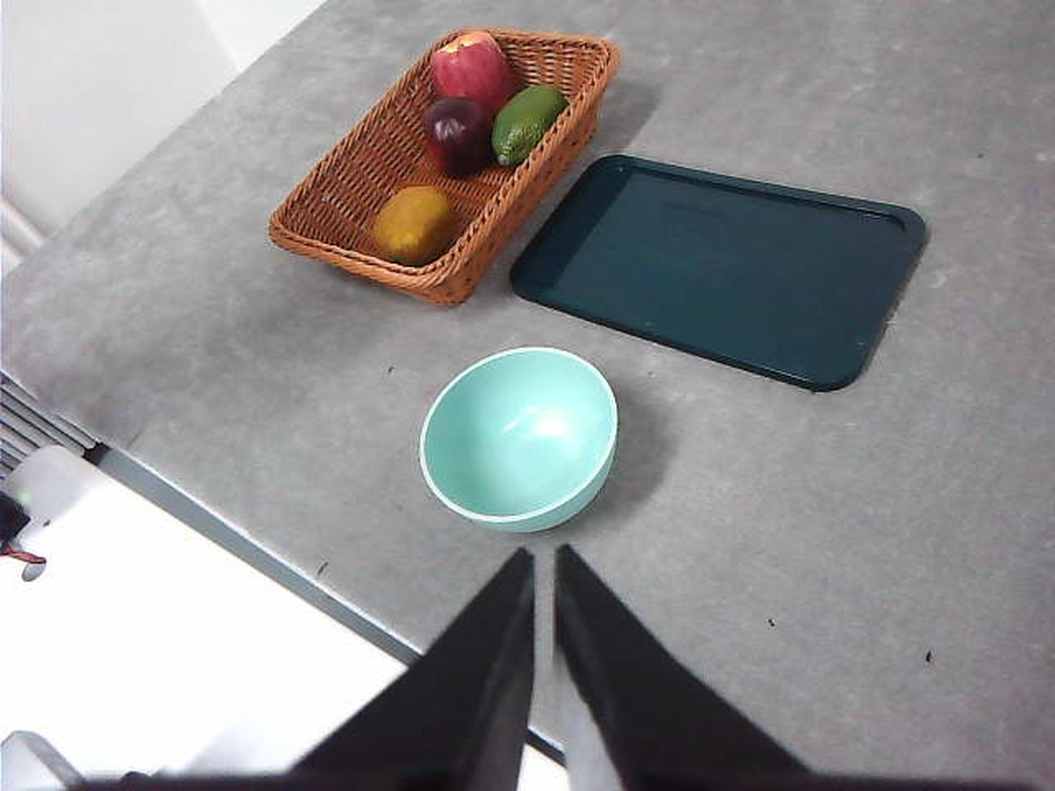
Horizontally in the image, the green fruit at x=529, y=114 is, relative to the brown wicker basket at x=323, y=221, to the right.
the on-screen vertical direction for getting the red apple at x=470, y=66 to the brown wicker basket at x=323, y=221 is down
